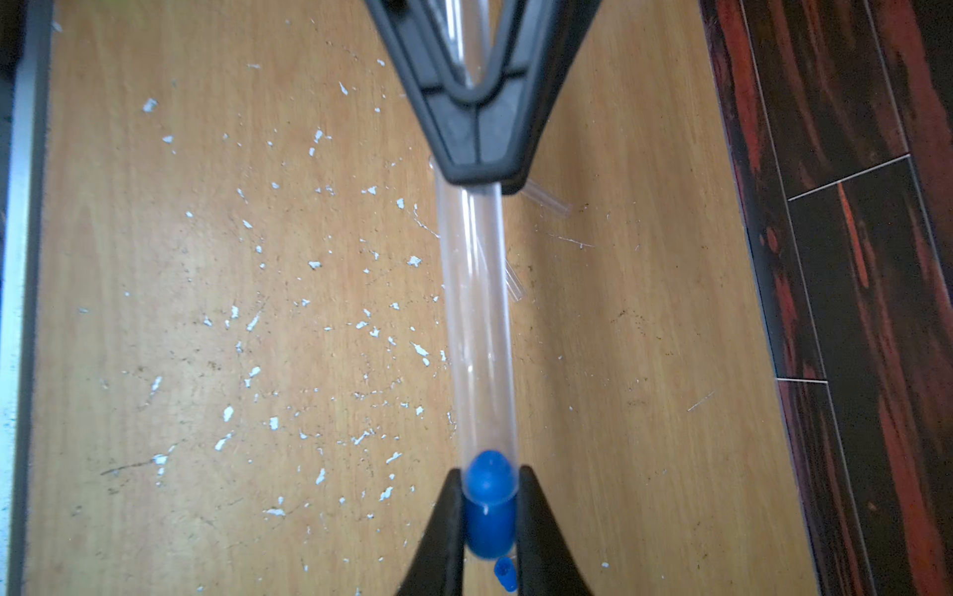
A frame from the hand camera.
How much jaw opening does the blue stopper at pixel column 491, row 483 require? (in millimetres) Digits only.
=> 12
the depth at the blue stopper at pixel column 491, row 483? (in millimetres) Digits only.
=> 79
